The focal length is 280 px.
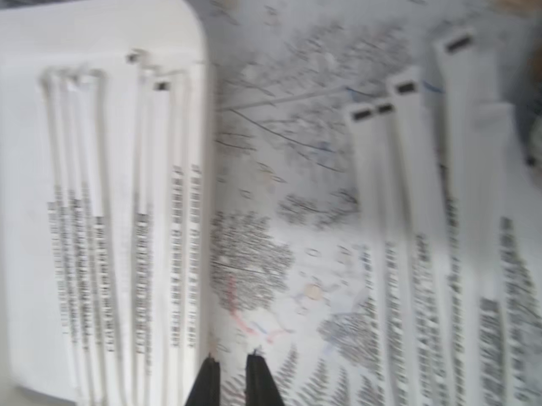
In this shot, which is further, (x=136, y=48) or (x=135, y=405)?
(x=135, y=405)

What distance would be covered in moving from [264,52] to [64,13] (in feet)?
0.35

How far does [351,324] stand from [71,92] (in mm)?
226

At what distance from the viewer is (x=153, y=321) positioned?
0.581 feet

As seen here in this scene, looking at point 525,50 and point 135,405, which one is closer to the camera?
point 525,50

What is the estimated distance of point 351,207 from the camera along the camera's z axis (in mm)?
167

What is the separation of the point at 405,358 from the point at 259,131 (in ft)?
0.47

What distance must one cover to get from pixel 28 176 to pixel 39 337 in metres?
0.12

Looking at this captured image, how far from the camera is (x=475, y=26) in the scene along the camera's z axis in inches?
6.11

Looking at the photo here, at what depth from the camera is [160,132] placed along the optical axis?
0.17 metres

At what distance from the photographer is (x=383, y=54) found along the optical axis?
0.16m

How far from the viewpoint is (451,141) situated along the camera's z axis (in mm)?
150

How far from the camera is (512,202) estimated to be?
0.15m

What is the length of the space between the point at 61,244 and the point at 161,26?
153 millimetres

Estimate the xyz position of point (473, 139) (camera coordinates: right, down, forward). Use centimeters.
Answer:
(9.1, -2.7, 14.6)

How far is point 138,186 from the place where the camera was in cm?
17.2

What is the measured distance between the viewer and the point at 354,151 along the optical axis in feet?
0.54

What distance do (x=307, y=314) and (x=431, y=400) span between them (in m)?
0.07

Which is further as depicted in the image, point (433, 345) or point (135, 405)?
point (135, 405)

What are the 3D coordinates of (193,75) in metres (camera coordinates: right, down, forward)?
(-0.046, -0.069, 0.163)

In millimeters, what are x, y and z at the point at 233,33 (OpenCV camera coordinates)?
(-23, -92, 166)
